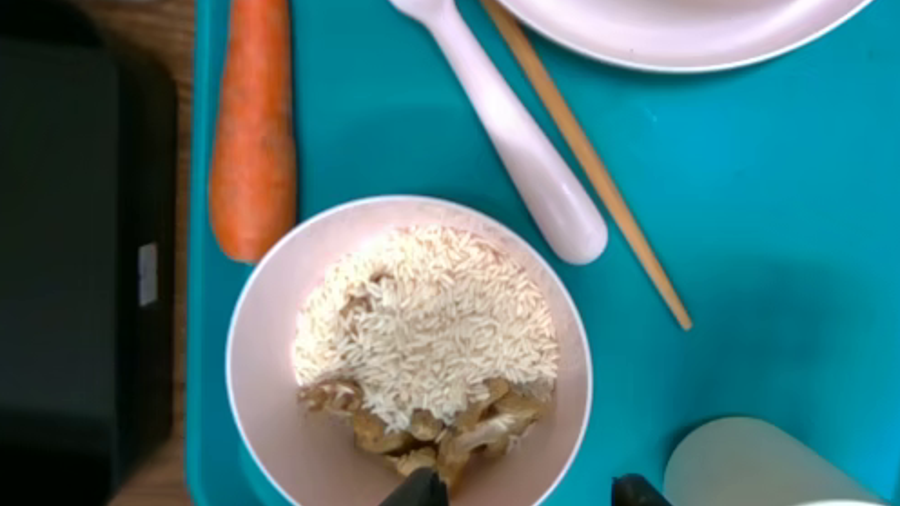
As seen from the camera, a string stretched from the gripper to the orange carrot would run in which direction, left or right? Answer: Left
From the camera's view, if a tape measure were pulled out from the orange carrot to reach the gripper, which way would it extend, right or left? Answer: Right
